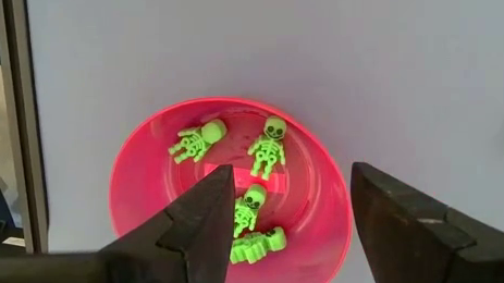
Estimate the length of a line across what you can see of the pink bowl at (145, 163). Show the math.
Physical size ≈ 11.5 cm
Opposite edges: (138, 126), (335, 274)
Apparent size = √((335 - 138)² + (274 - 126)²) = 246 px
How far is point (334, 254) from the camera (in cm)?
16.9
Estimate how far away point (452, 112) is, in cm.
18.1
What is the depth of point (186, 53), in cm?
19.5
